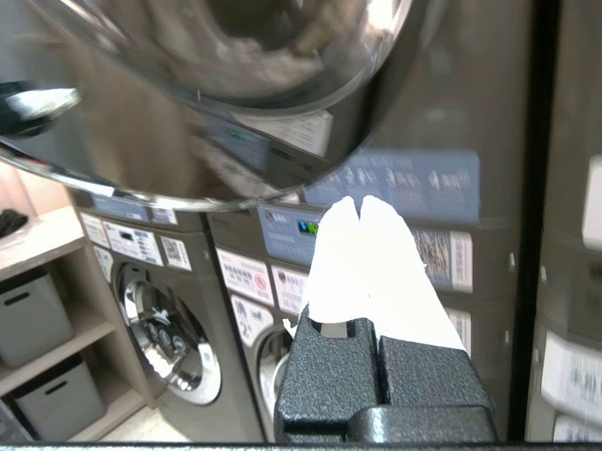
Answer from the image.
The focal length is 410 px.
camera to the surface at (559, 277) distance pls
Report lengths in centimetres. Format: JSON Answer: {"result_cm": 47.6}
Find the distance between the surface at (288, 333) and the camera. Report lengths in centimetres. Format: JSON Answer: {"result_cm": 88.6}
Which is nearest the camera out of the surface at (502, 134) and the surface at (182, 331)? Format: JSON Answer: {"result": "surface at (502, 134)"}
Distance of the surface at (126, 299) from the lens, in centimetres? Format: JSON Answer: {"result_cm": 141.4}
